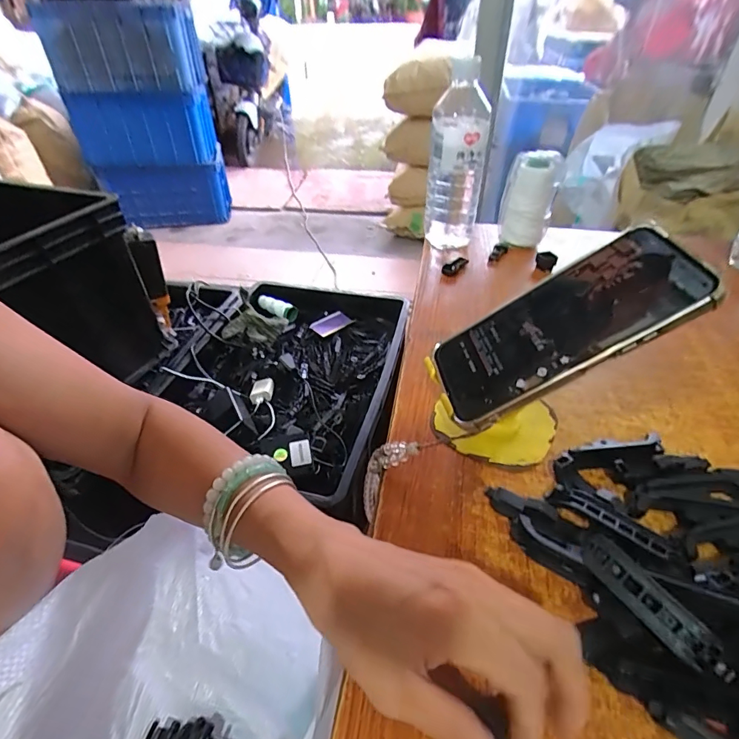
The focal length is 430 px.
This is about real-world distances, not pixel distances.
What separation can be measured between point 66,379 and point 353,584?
0.714 ft

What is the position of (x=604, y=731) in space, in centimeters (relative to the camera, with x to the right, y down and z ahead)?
(10.9, 16.7, 19.7)

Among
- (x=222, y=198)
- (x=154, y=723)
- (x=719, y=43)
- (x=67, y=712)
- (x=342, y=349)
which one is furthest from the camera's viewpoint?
(x=222, y=198)

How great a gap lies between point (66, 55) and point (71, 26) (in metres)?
0.127

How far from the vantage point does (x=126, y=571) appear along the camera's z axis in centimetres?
28.6

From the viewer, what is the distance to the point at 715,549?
262mm

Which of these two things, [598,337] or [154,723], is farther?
[154,723]

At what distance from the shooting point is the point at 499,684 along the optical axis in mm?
168

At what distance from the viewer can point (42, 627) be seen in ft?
0.743

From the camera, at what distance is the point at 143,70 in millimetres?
1841

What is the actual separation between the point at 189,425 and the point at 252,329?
0.697m

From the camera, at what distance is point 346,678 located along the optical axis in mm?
213

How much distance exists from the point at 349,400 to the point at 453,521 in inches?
22.47

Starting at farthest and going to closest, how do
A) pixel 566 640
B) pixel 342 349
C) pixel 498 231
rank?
pixel 342 349, pixel 498 231, pixel 566 640

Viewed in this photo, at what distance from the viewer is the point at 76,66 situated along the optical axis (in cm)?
184.1

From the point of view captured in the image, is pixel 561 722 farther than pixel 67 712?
No

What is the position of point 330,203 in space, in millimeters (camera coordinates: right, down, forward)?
(-229, -973, 2504)

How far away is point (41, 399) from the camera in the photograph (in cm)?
26.5

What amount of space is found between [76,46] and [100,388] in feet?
7.535

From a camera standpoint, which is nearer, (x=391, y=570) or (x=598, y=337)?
(x=391, y=570)

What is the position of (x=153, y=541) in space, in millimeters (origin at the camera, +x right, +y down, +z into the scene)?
(-156, 124, 308)

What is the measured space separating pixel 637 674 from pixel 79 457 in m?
0.349

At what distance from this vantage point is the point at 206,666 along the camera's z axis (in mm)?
331
